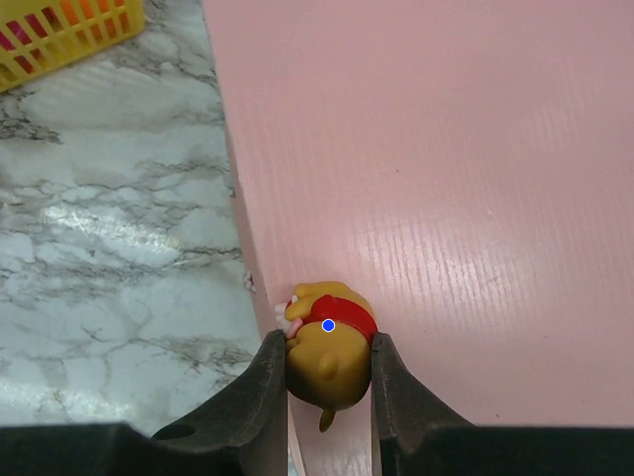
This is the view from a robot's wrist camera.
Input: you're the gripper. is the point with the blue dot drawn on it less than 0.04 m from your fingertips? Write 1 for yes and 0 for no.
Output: 1
